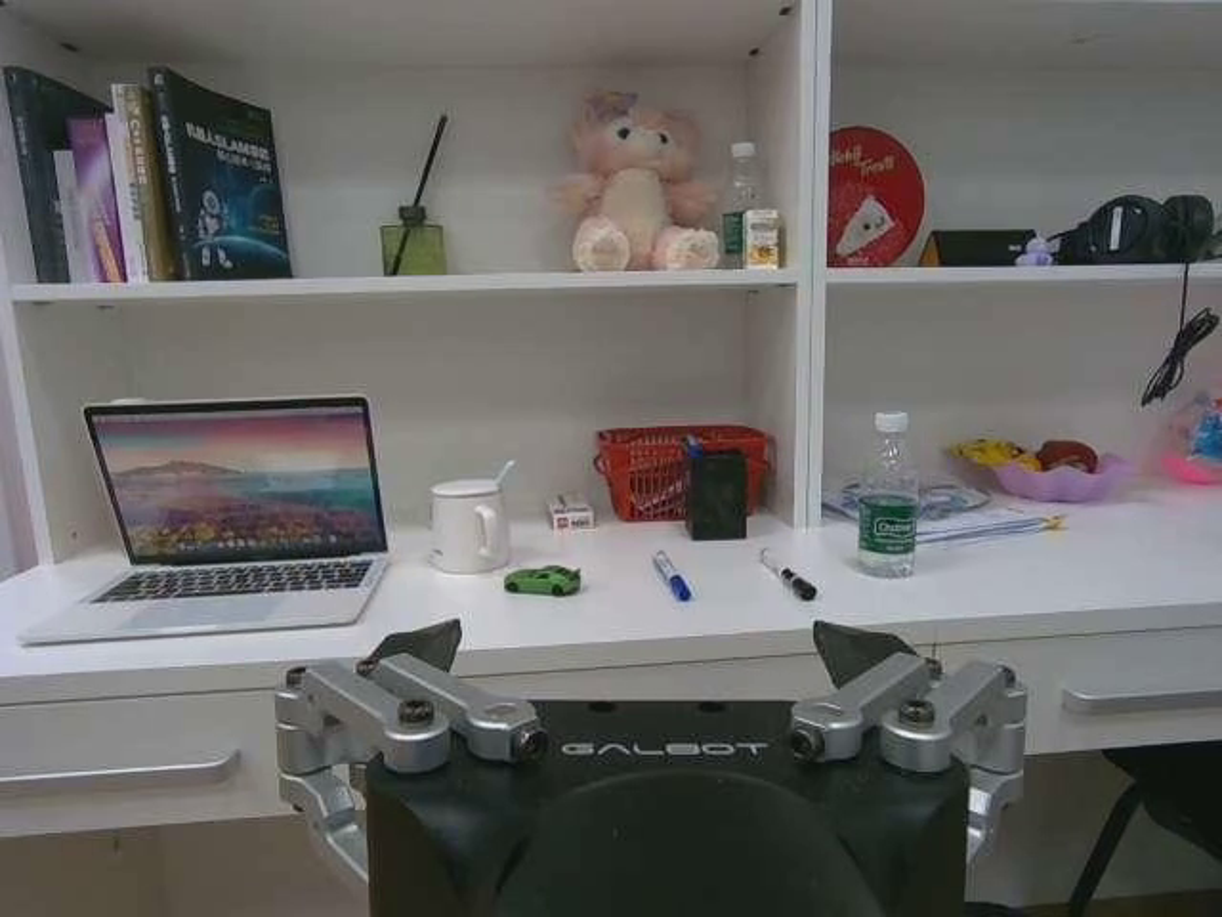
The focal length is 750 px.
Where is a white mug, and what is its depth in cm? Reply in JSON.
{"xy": [468, 507], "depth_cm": 84.1}
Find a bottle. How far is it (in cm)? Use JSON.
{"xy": [888, 501], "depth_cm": 78.2}
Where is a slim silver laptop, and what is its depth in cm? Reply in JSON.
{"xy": [243, 501], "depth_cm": 85.1}
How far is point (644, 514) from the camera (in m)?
1.066
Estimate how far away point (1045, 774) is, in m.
1.479
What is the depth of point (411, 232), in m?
1.089
